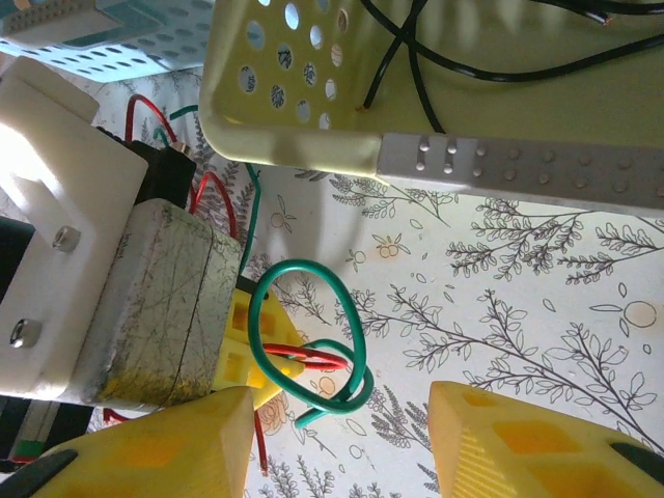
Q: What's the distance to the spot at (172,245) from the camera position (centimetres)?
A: About 7.9 cm
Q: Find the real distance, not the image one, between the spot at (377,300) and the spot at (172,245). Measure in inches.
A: About 4.7 in
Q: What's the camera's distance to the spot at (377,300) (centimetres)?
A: About 18.5 cm
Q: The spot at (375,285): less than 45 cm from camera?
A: Yes
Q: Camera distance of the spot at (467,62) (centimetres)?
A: About 16.5 cm
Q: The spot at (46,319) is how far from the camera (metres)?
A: About 0.073 m
